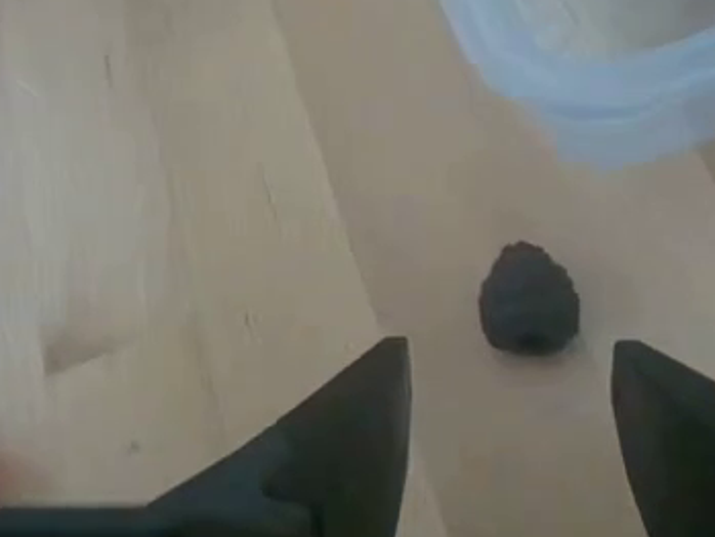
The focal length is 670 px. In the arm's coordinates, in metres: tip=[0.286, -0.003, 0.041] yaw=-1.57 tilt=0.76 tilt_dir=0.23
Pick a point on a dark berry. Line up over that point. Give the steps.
Dark berry: at (531, 300)
Spot straight below the gripper: (545, 419)
Gap right in the image ≈ -0.002 m
Gap up in the image ≈ 0.025 m
Image right, in the arm's axes = (cos(yaw), sin(yaw)) = (cos(-1.57), sin(-1.57)) = (0.001, -1.000)
Image up, in the arm's axes = (-sin(yaw), cos(yaw)) = (1.000, 0.001)
Move = gap right * image right + gap up * image up = -0.002 * (0.001, -1.000) + 0.025 * (1.000, 0.001) = (0.025, 0.002) m
Target = tip + move = (0.286, -0.003) + (0.025, 0.002) = (0.311, -0.001) m
Length of the move = sqrt(0.025^2 + 0.002^2) = 0.025 m
Lined up before the move (within 0.02 m)? 0.025 >= 0.02, so no
